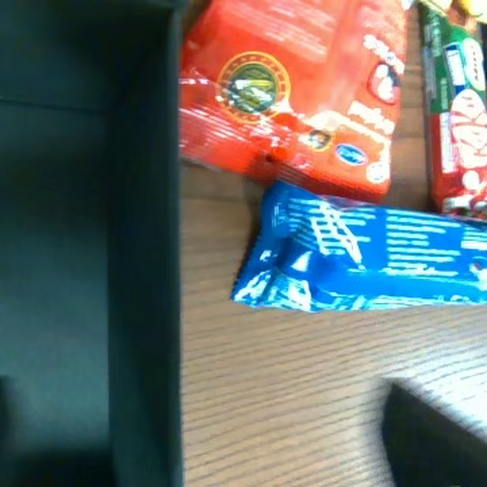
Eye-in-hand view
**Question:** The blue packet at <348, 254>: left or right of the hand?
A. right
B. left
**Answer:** A.

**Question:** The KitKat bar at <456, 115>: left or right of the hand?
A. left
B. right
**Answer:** B.

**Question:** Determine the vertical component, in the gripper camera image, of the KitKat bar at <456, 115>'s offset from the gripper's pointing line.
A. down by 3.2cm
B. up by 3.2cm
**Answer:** B.

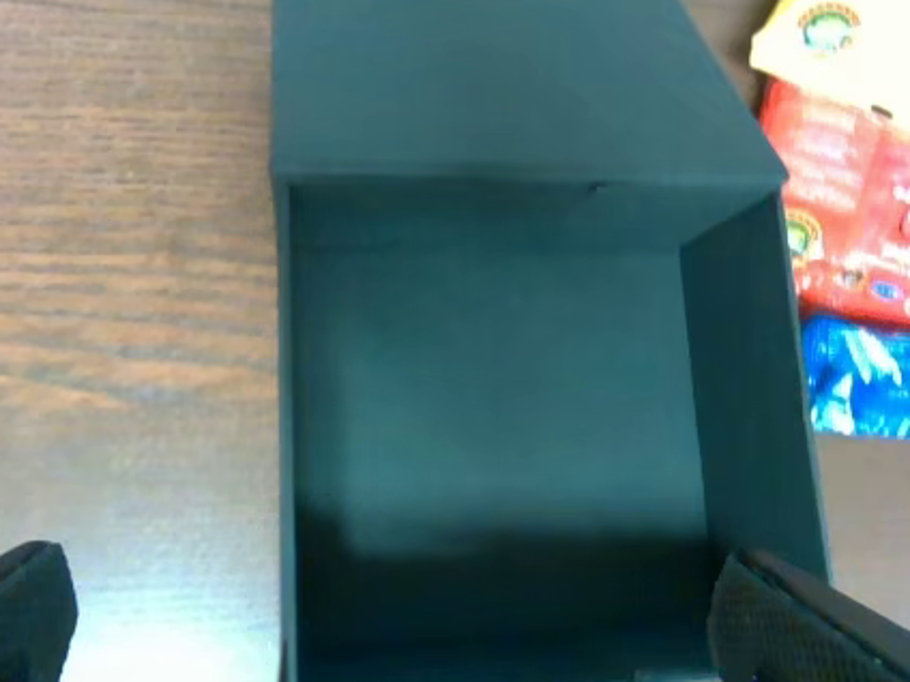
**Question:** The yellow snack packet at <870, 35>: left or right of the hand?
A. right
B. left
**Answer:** A.

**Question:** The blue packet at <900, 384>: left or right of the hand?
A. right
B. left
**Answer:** A.

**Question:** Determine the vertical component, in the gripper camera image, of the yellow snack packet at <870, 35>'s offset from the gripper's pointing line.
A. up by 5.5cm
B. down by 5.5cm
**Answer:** A.

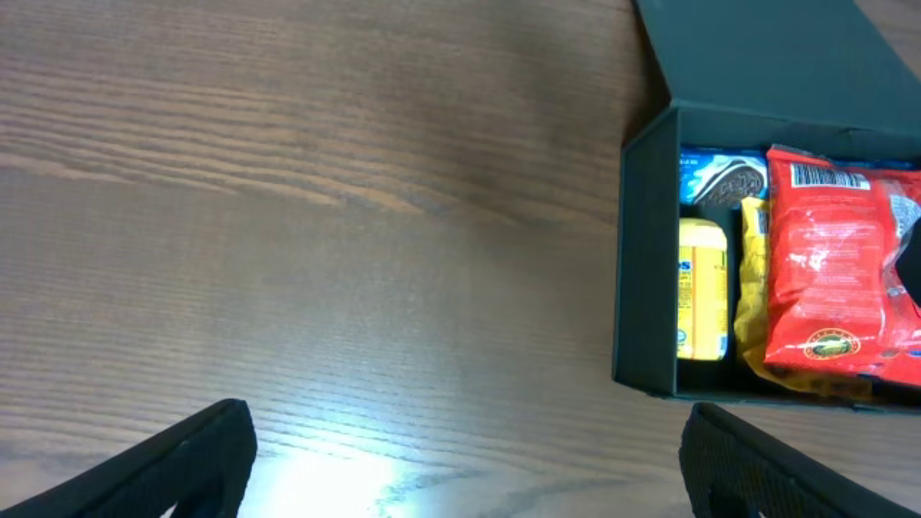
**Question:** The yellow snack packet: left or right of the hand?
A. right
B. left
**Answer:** A.

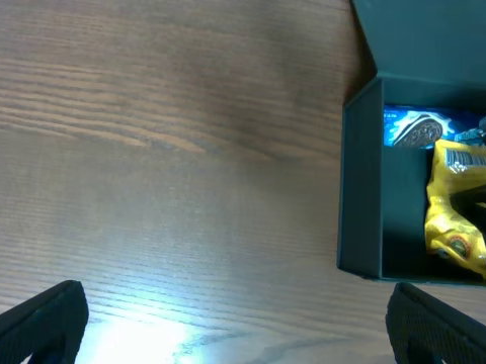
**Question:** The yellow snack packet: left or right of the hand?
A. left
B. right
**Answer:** B.

